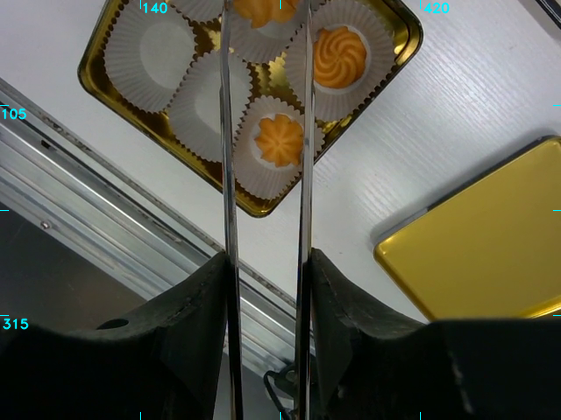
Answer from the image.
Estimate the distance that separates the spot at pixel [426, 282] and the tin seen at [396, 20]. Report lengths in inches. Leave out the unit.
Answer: 9.2
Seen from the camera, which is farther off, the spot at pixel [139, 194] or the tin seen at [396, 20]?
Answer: spot at pixel [139, 194]
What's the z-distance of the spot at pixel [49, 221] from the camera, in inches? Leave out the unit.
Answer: 14.7
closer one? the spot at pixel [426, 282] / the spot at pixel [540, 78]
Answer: spot at pixel [540, 78]
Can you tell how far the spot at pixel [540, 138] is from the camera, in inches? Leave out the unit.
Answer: 10.1
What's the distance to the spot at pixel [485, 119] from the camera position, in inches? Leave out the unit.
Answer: 10.1
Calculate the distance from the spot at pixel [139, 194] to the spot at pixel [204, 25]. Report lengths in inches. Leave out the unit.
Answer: 7.2
